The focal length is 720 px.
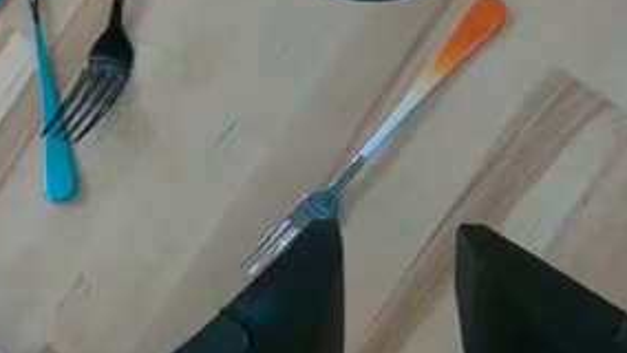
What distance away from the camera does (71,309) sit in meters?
0.365

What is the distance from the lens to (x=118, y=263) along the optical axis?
0.362 meters

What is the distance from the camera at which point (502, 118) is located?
0.323 meters

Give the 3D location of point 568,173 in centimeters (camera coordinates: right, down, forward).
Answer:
(11.3, -0.2, 31.4)

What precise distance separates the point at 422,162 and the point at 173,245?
12.8 cm

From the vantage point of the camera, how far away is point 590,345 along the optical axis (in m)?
0.068

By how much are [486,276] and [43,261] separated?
1.072 feet

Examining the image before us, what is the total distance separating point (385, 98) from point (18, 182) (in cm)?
19.6

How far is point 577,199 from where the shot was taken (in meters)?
0.313

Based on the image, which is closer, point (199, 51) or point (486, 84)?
point (486, 84)

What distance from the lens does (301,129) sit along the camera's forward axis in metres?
0.345

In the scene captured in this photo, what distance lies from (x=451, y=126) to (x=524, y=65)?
4.4cm

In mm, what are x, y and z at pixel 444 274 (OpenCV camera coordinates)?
(59, 44, 323)

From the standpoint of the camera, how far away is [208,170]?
354mm

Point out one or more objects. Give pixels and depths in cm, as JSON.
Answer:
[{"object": "orange-handled fork", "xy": [383, 133], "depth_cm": 33.5}]

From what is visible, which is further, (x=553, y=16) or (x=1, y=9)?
(x=1, y=9)

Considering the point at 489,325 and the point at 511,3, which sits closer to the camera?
the point at 489,325

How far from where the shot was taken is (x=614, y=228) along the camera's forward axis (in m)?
0.308
